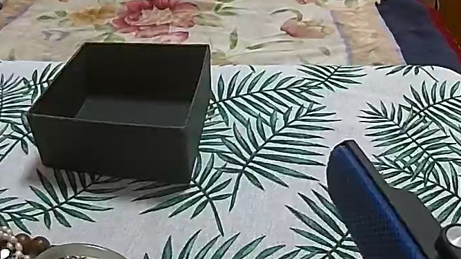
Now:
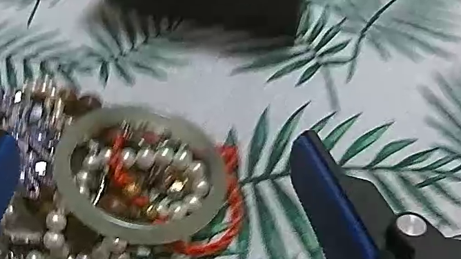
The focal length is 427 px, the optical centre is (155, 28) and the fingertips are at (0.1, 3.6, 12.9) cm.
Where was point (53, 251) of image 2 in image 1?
out of view
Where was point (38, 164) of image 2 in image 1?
out of view
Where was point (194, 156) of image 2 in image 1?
out of view
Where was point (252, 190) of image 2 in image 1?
out of view
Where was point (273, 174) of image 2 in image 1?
out of view
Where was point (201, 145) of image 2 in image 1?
out of view
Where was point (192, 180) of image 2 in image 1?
out of view
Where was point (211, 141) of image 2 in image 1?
out of view
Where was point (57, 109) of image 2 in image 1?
[18, 249]
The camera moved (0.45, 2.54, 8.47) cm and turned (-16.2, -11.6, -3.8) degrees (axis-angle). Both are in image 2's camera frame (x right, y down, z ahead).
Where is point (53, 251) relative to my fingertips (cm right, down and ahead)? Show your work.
In image 1: out of view, so can't triangulate
Depth by eye ≈ 14.8 cm
Right of the camera ≈ -4.0 cm
Down from the camera ≈ 8.8 cm
From the fingertips = (right, down, depth) − fingertips = (-4.0, 8.8, 14.8) − (0.1, 3.6, 12.9) = (-4.1, 5.2, 1.9) cm
Between the fingers? no
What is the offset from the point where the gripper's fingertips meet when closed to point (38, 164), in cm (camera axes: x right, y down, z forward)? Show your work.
In image 1: out of view, so can't triangulate
Depth by eye ≈ 16.9 cm
Right of the camera ≈ -5.0 cm
Down from the camera ≈ 5.8 cm
From the fingertips = (right, down, depth) − fingertips = (-5.0, 5.8, 16.9) − (0.1, 3.6, 12.9) = (-5.1, 2.2, 4.0) cm
Between the fingers? no
